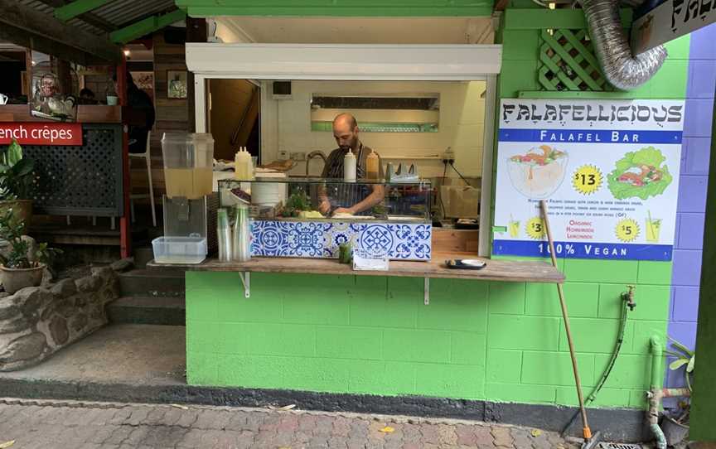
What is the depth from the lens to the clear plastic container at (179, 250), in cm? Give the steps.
Opposite edges: (152, 250), (207, 250)
Real size parallel to the image plane ≈ 34.6 cm
Size in the image = 207 − 152 = 55 px
Focal length ≈ 490 px
Distance from the camera = focal length × real size / size in the image = 490 × 34.6 / 55 = 308.3 cm
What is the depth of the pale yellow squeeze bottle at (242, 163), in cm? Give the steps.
Opposite edges: (243, 147), (244, 180)
Real size parallel to the image plane ≈ 22.4 cm
Size in the image = √((244 − 243)² + (180 − 147)²) = 33 px
Distance from the camera = focal length × real size / size in the image = 490 × 22.4 / 33 = 332.6 cm
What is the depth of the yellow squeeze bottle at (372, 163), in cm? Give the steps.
Opposite edges: (373, 150), (372, 180)
Real size parallel to the image plane ≈ 20.7 cm
Size in the image = √((373 − 372)² + (180 − 150)²) = 30 px
Distance from the camera = focal length × real size / size in the image = 490 × 20.7 / 30 = 338.1 cm
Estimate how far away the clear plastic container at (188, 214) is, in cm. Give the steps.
Opposite edges: (162, 216), (207, 216)
Real size parallel to the image plane ≈ 28.8 cm
Size in the image = 207 − 162 = 45 px
Distance from the camera = focal length × real size / size in the image = 490 × 28.8 / 45 = 313.6 cm
